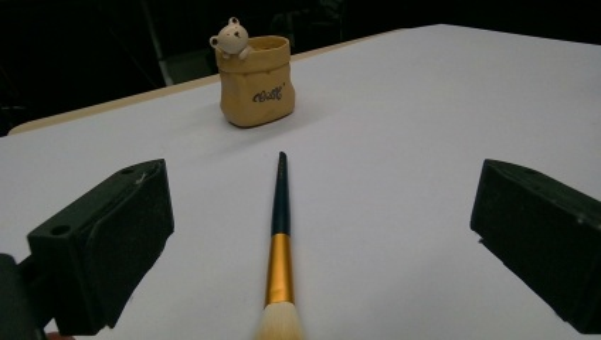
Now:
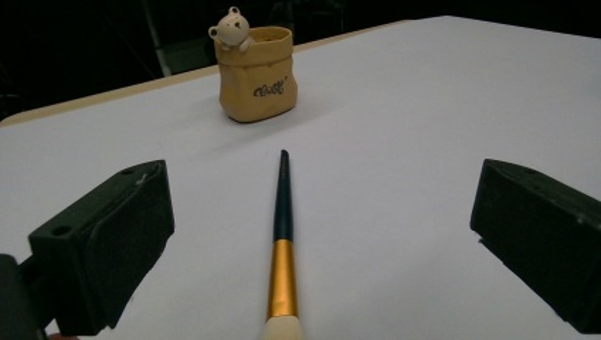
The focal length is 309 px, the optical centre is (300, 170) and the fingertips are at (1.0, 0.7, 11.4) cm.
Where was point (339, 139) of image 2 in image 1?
[336, 141]
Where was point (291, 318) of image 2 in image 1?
[287, 303]
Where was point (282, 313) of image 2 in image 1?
[279, 299]
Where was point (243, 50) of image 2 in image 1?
[242, 58]
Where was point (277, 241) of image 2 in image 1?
[274, 236]
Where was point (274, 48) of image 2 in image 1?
[272, 56]
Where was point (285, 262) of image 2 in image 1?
[282, 254]
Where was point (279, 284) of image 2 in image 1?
[276, 274]
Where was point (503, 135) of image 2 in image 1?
[500, 138]
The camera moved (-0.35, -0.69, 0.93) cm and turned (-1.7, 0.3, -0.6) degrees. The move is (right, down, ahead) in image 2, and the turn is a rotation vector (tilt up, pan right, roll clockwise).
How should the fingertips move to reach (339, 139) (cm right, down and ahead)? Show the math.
Same point in image 1: (336, 141)
Lens distortion: small
With the camera's turn undone = (336, 141) rotated by (1.7, -0.3, 0.6) degrees = (335, 132)
Parallax in y = 132 - 139 = -7 px, too small to triangulate
Estimated depth ≈ 28.6 cm
Right of the camera = (x - centre x) · depth / focal length = (339 - 300) · 28.6 / 309 = 3.6 cm
Down from the camera = (y - centre y) · depth / focal length = (139 - 170) · 28.6 / 309 = -2.9 cm
Offset = (right, down, depth) - fingertips = (3.6, -2.9, 28.6) - (1.0, 0.7, 11.4) = (2.6, -3.6, 17.2) cm
Between the fingers? no
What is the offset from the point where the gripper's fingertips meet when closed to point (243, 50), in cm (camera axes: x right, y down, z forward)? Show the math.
Same point in image 1: (242, 58)
Lens distortion: small
With the camera's turn undone = (242, 58) rotated by (1.7, -0.3, 0.6) degrees = (241, 47)
Parallax in y = 47 - 50 = -3 px, too small to triangulate
Estimated depth ≈ 27.5 cm
Right of the camera = (x - centre x) · depth / focal length = (243 - 300) · 27.5 / 309 = -5.1 cm
Down from the camera = (y - centre y) · depth / focal length = (50 - 170) · 27.5 / 309 = -10.7 cm
Offset = (right, down, depth) - fingertips = (-5.1, -10.7, 27.5) - (1.0, 0.7, 11.4) = (-6.1, -11.4, 16.1) cm
Between the fingers? no
